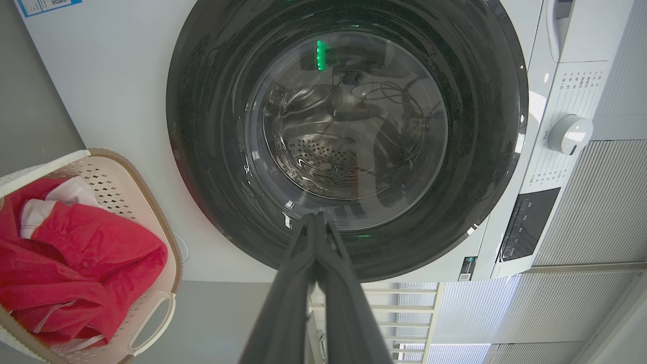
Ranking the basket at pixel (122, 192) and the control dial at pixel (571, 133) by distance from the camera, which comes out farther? The basket
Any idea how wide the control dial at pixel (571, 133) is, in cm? 4.9 cm
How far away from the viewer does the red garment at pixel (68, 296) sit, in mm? 262 mm
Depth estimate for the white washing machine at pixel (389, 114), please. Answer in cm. 34.5 cm
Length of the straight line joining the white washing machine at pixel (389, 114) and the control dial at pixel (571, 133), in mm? 236 mm
